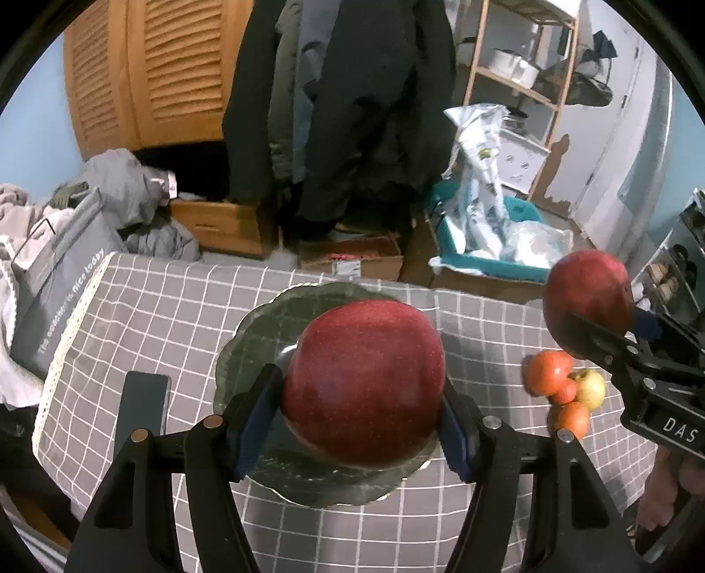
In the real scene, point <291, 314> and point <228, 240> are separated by 59.5 cm, point to point.
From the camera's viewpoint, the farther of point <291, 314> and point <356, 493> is point <291, 314>.
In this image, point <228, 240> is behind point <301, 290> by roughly 46.5 cm.
